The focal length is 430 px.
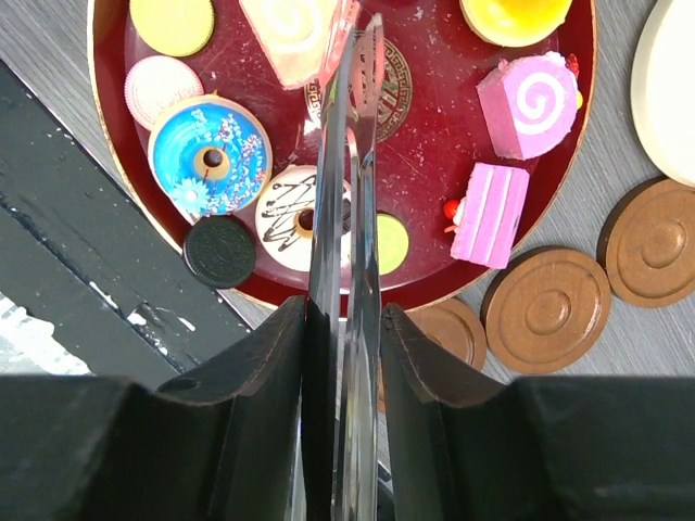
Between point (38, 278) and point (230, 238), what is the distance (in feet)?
0.426

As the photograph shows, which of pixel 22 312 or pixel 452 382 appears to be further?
pixel 22 312

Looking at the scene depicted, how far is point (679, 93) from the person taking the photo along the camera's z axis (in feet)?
0.976

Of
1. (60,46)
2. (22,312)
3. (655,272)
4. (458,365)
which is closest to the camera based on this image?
(458,365)

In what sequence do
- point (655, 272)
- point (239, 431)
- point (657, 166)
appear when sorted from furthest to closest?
point (655, 272) > point (657, 166) > point (239, 431)

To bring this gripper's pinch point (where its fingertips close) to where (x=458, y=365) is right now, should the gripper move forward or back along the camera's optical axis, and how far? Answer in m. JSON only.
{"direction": "back", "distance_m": 0.060}

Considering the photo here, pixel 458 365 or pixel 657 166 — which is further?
pixel 657 166

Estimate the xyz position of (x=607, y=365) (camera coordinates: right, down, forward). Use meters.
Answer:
(0.231, 0.094, 0.376)

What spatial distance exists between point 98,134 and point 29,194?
0.189 ft

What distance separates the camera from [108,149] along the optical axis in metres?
0.260

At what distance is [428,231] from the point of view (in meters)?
0.306

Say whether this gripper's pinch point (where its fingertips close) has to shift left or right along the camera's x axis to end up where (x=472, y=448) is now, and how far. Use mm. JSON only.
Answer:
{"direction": "right", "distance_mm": 17}

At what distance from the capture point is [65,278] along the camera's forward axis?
0.276 metres

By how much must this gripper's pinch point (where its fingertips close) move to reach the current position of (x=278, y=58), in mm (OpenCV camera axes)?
(-36, -128, 81)

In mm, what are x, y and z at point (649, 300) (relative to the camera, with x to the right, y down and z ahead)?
(249, 33, 348)

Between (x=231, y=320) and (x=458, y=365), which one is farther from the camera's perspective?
(x=231, y=320)

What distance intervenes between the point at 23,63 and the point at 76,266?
122 mm

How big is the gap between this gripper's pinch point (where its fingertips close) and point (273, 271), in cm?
15.2

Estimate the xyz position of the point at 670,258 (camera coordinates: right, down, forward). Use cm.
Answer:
(26.4, -0.1, 34.5)

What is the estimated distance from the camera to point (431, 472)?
60mm

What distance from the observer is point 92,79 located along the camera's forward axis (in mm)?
224

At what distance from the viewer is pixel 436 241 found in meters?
0.310

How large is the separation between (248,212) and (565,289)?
0.820 ft

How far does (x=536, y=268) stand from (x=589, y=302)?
0.194 ft

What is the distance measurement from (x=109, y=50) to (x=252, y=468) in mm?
247

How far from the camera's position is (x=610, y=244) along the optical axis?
0.327 meters

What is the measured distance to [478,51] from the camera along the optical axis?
275 millimetres
